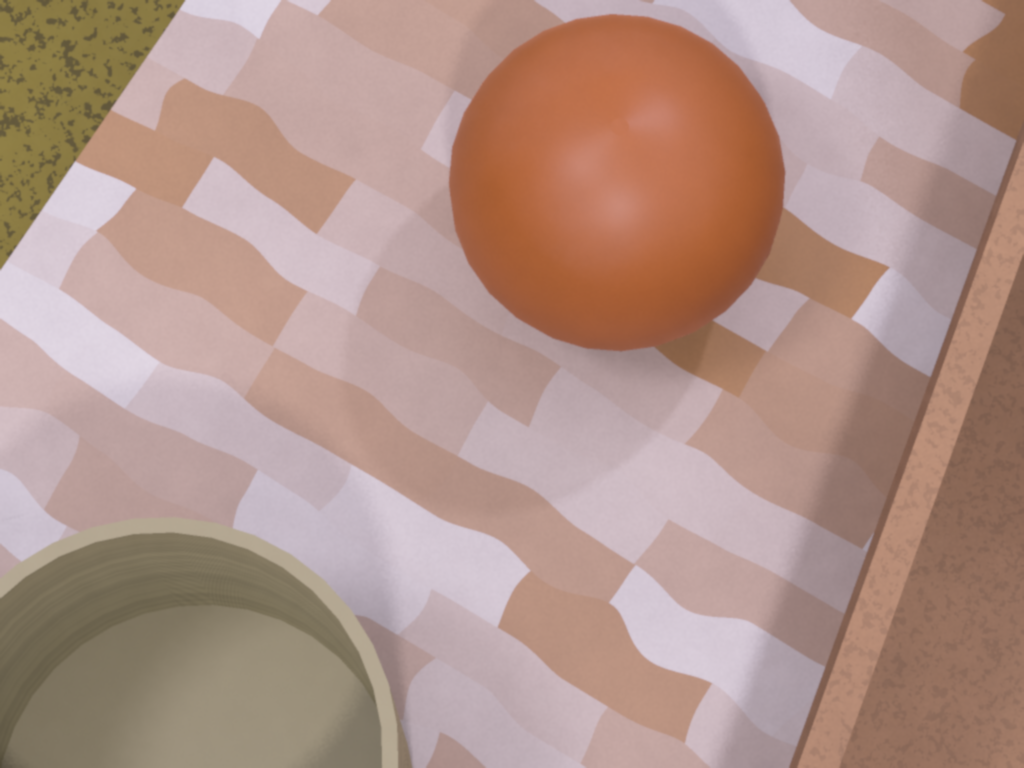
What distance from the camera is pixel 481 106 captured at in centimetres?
64.8

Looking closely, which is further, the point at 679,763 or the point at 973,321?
the point at 679,763

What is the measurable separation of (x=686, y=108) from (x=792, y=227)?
73 millimetres

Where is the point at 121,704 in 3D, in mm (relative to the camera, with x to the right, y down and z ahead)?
(-83, 68, 668)

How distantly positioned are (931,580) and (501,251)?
0.120 meters

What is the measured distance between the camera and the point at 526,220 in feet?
2.082

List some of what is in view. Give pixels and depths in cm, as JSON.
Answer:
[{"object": "ball", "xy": [617, 182], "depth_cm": 62.8}]

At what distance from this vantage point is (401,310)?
27.31 inches

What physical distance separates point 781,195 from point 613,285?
45 mm

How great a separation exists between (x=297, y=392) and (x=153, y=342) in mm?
34

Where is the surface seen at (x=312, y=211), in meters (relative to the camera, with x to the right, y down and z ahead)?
(-0.045, -0.039, 0.700)

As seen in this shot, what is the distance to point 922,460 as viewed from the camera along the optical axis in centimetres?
60.6

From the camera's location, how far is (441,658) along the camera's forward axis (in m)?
0.673

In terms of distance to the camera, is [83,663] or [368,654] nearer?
[368,654]

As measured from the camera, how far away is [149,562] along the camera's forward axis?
2.058 feet

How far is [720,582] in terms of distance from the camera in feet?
2.221

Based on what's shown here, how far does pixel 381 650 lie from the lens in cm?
67.4
